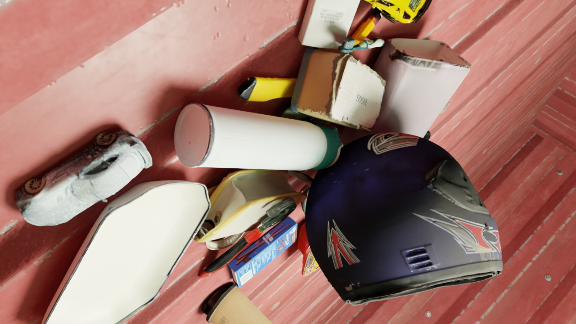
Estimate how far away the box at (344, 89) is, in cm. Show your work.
Opposite edges: (297, 77), (381, 101)
Real size across the view ≈ 11.9 cm
Size in pixels = √((381 - 297)² + (101 - 77)²) = 87 px
Focal length ≈ 410 px
Distance = focal length · real size / size in pixels = 410 · 11.9 / 87 = 56.1 cm
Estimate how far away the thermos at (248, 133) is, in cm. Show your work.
Opposite edges: (173, 134), (341, 140)
Real size across the view ≈ 20.2 cm
Size in pixels = √((341 - 173)² + (140 - 134)²) = 168 px
Distance = focal length · real size / size in pixels = 410 · 20.2 / 168 = 49.3 cm
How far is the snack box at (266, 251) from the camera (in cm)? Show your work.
Opposite edges: (232, 277), (297, 223)
Real size across the view ≈ 17.0 cm
Size in pixels = √((297 - 232)² + (277 - 223)²) = 85 px
Distance = focal length · real size / size in pixels = 410 · 17.0 / 85 = 82.0 cm
